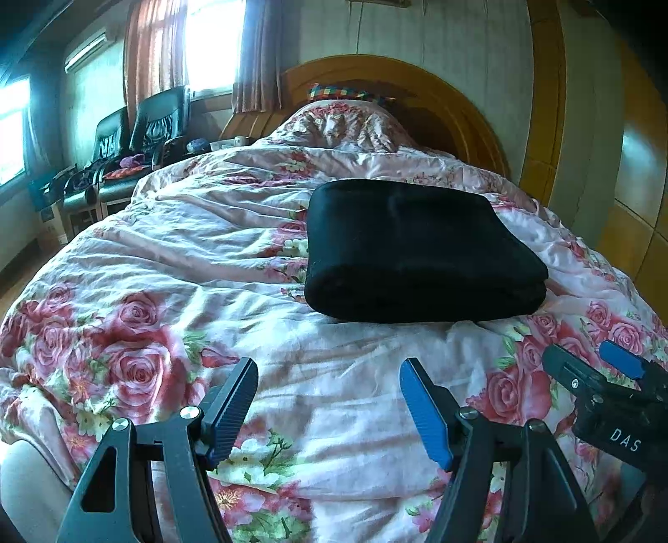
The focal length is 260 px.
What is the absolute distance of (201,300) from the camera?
0.230 meters

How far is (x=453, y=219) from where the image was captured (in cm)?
29.1

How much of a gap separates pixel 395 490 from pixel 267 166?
0.670 m

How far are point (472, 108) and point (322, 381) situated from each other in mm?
2075

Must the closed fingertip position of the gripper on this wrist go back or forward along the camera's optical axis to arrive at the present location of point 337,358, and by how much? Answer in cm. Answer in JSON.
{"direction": "forward", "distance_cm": 5.5}

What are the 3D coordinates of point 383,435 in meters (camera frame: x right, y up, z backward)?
(0.035, -0.093, -0.146)

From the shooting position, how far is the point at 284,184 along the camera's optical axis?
522 mm

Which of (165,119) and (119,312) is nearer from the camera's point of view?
(119,312)

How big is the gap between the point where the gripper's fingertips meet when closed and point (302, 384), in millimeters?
57

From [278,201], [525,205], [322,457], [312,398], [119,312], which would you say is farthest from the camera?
[525,205]

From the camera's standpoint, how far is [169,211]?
351mm

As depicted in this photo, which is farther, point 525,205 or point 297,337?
point 525,205

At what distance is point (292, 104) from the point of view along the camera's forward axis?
55.21 inches

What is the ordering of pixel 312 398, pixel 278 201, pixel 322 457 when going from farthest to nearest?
pixel 278 201 → pixel 312 398 → pixel 322 457

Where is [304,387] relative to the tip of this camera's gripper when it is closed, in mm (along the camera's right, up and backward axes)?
(-17, -33, -42)

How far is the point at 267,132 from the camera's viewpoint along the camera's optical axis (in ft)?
5.027

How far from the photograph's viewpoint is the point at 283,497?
127 mm

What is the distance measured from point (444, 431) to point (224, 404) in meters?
0.074

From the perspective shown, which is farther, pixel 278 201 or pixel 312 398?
pixel 278 201

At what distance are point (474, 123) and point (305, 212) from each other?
182.7cm

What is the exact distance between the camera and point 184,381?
0.169m

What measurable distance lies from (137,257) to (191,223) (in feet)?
0.341

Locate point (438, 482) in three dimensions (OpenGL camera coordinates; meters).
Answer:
(0.071, -0.123, -0.121)

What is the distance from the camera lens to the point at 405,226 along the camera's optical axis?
0.879ft

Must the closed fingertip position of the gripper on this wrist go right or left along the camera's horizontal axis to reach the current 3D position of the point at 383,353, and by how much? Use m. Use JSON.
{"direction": "right", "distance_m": 0.041}

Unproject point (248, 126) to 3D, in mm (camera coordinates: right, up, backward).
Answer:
(-581, 1192, -1508)

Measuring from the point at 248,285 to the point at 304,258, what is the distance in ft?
0.282
